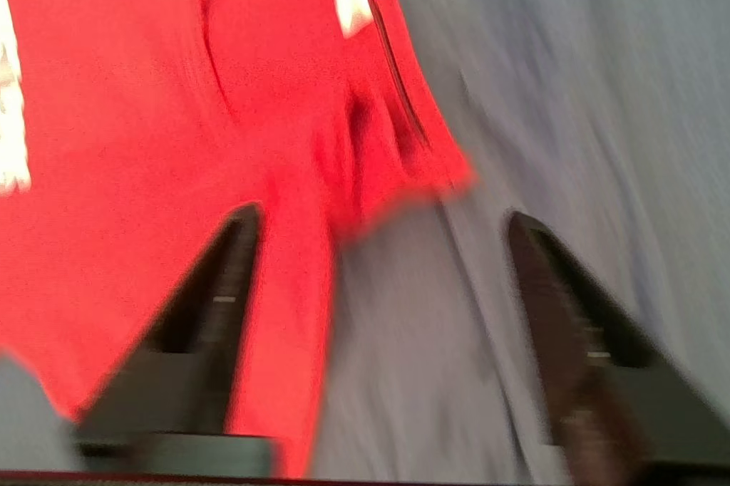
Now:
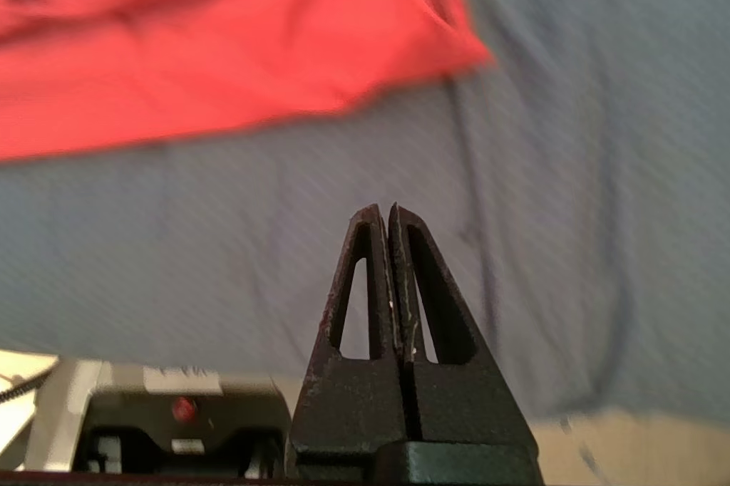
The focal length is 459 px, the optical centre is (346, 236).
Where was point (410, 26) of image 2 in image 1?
[382, 157]
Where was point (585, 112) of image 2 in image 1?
[604, 228]
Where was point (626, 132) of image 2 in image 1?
[659, 246]
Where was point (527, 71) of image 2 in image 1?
[528, 186]
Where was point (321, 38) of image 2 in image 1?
[289, 176]
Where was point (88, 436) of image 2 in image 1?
out of view
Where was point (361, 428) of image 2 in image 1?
on the gripper
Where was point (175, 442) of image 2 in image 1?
out of view
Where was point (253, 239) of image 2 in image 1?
hidden
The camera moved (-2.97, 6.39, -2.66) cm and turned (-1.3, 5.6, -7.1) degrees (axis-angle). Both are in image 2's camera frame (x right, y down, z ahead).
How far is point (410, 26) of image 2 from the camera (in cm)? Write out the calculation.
Match in image 1: (382, 157)
Lens distortion: small
Without the rotation = (382, 157) rotated by (1.3, -5.6, 7.1) degrees = (347, 149)
Shift in y = 149 - 26 = 123 px
Pixels from centre = 149 - 236 = -87 px
Depth = (focal length * move down - pixels from centre * move ahead) / shift = (459 * 6.39 - (-87) * (-2.66)) / 123 = (2933.01 - 231.42) / 123 = 2701.59 / 123 = 22.0 cm
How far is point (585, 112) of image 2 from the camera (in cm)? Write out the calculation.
Match in image 1: (604, 228)
Lens distortion: small
Without the rotation = (604, 228) rotated by (1.3, -5.6, 7.1) degrees = (548, 246)
Shift in y = 246 - 112 = 134 px
Pixels from centre = 246 - 236 = 10 px
Depth = (focal length * move down - pixels from centre * move ahead) / shift = (459 * 6.39 - 10 * (-2.66)) / 134 = (2933.01 - (-26.6)) / 134 = 2959.61 / 134 = 22.1 cm
